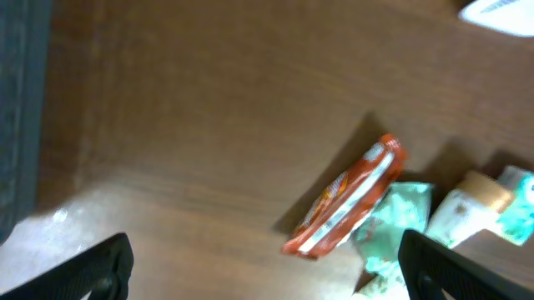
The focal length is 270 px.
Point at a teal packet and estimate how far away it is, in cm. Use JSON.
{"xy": [514, 228], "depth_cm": 30.5}
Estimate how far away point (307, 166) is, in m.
0.317
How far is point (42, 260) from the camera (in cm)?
33.6
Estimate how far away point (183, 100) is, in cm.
29.9
